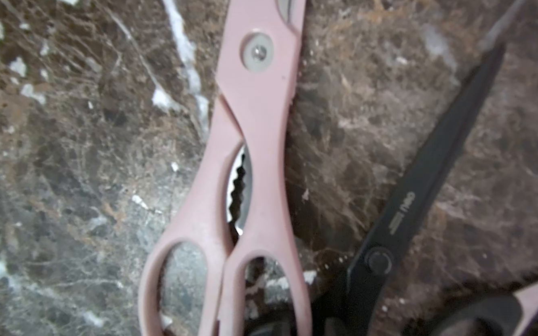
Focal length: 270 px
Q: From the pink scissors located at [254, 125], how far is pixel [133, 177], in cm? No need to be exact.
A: 6 cm
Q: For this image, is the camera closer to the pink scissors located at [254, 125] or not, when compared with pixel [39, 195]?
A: yes
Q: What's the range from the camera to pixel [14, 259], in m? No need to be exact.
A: 0.13 m
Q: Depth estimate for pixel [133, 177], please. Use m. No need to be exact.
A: 0.12 m
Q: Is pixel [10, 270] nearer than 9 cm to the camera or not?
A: no
